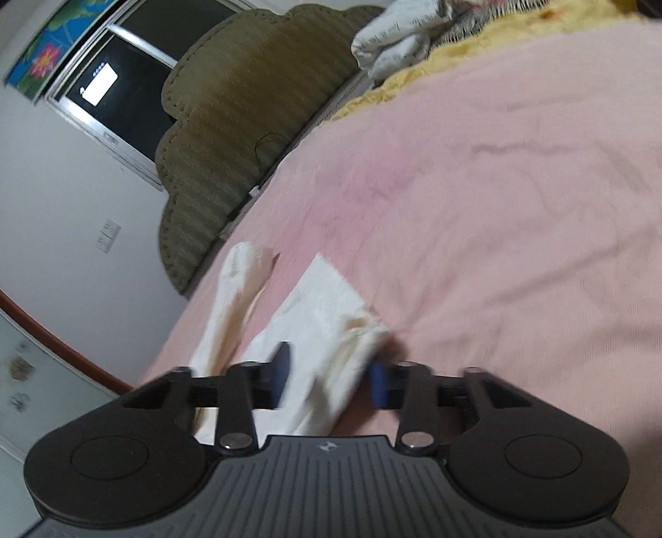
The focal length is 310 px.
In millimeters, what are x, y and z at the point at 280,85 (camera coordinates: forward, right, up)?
(1377, -252, 1006)

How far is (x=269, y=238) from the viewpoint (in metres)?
0.471

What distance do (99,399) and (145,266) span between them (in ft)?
2.758

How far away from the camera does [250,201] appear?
128.1 cm

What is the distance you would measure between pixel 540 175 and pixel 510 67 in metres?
0.165

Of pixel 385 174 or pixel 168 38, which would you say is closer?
pixel 385 174

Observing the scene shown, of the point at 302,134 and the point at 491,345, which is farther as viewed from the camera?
the point at 302,134

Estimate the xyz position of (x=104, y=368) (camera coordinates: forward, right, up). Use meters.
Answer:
(1.473, -1.372, -0.547)

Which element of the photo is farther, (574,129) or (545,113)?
(545,113)

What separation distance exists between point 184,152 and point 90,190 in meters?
0.584

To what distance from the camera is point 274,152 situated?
1.463 m

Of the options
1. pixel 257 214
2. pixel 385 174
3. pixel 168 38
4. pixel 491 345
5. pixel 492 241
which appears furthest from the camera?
pixel 168 38

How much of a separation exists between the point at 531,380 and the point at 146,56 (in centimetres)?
197.8

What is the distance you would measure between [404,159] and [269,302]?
0.189 meters

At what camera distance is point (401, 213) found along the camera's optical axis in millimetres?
213

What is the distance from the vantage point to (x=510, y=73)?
19.2 centimetres

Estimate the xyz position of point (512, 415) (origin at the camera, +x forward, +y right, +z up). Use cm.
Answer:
(5.9, 4.3, -3.2)

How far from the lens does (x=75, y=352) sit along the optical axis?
137.5cm

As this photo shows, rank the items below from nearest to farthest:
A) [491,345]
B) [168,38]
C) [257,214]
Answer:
[491,345] → [257,214] → [168,38]

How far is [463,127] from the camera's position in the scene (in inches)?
8.00

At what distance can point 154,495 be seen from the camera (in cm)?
3.7

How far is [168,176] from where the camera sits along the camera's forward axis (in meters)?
1.329

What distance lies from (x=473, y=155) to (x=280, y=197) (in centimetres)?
45.7
